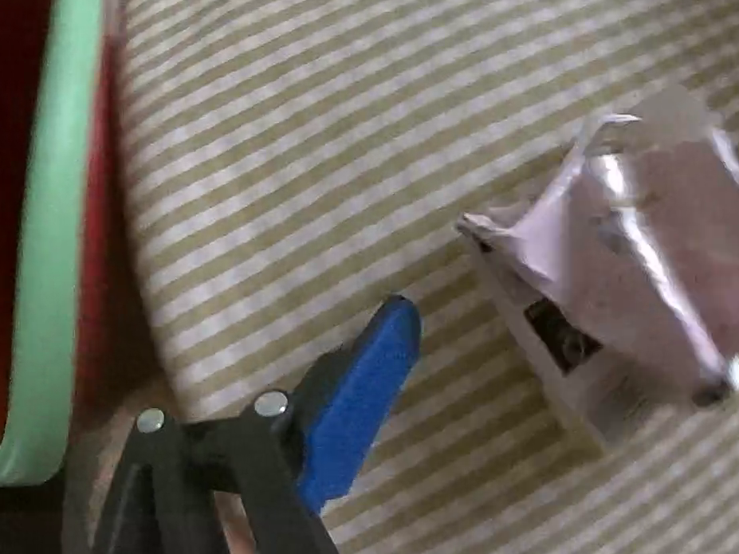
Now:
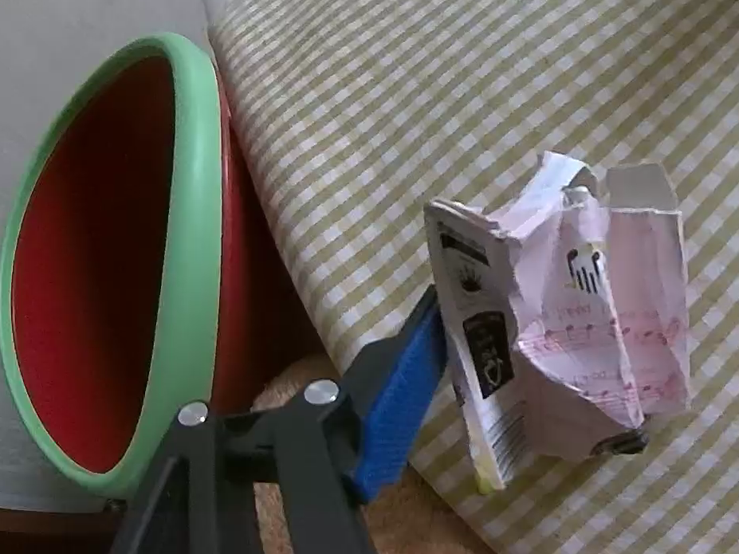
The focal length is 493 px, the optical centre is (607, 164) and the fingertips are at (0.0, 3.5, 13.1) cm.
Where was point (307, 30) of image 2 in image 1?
out of view
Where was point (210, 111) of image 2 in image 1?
[84, 68]
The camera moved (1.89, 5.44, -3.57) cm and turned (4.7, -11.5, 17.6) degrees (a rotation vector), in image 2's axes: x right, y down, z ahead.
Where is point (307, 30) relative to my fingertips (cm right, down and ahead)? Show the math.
Same point in image 1: out of view, so can't triangulate
Depth by eye: about 19.9 cm
Right of the camera: about -14.5 cm
Down from the camera: about -6.4 cm
From the fingertips = (right, down, depth) - fingertips = (-14.5, -6.4, 19.9) - (0.0, 3.5, 13.1) = (-14.5, -9.9, 6.8) cm
Is that point where the fingertips would close? no
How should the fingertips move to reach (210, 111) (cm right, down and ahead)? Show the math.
Same point in image 1: (84, 68)
Lens distortion: too large to triangulate
Depth by eye: about 14.6 cm
Right of the camera: about -15.6 cm
Down from the camera: about -2.1 cm
From the fingertips = (right, down, depth) - fingertips = (-15.6, -2.1, 14.6) - (0.0, 3.5, 13.1) = (-15.6, -5.6, 1.5) cm
Is that point where the fingertips would close? no
